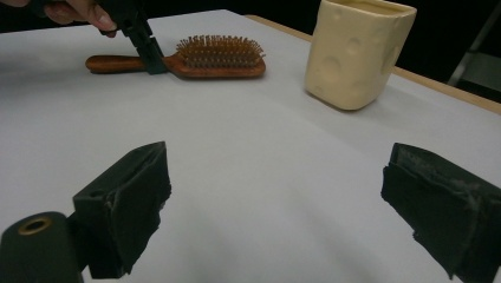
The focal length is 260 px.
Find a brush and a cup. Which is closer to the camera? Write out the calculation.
Brush: pixel (210, 56), depth: about 33.6 cm
Cup: pixel (362, 27), depth: about 24.8 cm
Depths: 24.8 < 33.6
Closer to the camera: cup
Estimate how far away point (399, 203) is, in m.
0.084
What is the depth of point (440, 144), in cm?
27.5
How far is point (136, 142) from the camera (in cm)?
24.3
